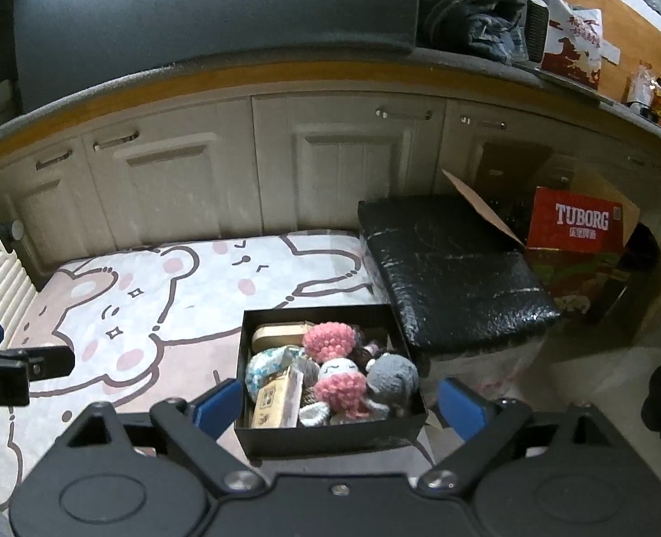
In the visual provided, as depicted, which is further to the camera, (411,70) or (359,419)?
(411,70)

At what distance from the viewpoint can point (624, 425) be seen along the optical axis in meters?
0.48

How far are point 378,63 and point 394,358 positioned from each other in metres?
0.45

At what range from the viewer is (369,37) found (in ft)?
1.45

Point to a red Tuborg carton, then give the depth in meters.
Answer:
(575, 228), 0.505 meters

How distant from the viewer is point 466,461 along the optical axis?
57mm

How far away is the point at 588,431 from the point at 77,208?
0.83 metres

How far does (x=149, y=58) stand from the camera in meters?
0.41

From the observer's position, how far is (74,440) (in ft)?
0.20

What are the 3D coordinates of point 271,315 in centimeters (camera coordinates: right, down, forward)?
(-7.7, 6.1, 44.0)

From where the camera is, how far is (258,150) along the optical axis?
1.931ft

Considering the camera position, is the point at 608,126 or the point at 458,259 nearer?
the point at 458,259

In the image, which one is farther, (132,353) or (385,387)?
(132,353)

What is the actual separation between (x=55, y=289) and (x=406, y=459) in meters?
0.76

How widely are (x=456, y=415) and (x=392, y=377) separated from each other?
232mm

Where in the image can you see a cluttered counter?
(543, 68)

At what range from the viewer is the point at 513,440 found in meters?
0.07

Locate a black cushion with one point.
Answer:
(451,274)

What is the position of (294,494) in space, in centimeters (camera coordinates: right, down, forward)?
(-0.7, 3.9, 4.9)

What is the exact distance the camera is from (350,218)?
70.0 centimetres
